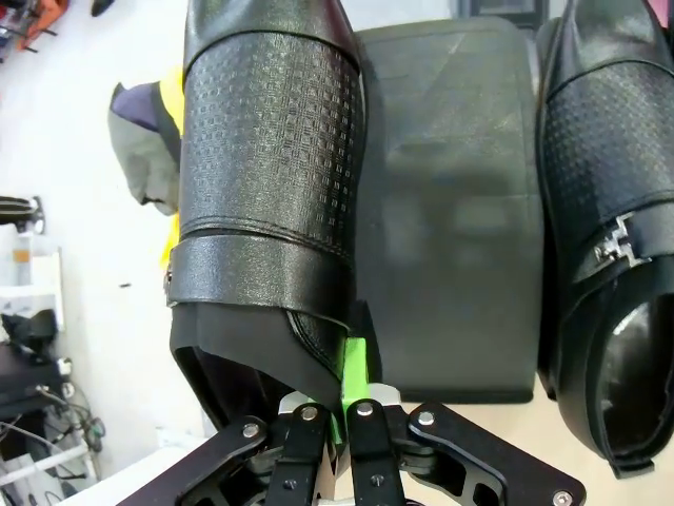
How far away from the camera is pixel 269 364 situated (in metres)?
0.103

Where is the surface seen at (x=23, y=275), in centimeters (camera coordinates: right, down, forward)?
(-213.1, 11.2, 195.1)

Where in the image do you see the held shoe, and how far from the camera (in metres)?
[268,191], 0.108 metres

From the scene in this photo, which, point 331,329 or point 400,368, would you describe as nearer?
point 331,329

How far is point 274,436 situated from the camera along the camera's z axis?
0.099 metres

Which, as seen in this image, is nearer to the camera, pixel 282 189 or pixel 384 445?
pixel 384 445

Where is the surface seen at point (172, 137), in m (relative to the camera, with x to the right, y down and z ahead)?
(-0.307, -0.224, 0.635)

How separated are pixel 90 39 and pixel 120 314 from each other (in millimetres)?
1819

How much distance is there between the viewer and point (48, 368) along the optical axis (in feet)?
5.842

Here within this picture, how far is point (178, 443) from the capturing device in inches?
63.10

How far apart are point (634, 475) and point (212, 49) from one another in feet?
0.872

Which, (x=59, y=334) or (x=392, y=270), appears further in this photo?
(x=59, y=334)

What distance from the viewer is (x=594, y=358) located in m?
0.146

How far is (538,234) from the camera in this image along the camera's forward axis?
0.210 meters

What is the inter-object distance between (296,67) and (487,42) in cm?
14.3

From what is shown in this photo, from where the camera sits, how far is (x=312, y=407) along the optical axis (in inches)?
4.18

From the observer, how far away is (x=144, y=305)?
5.447 ft

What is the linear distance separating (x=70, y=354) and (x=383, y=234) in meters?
2.485
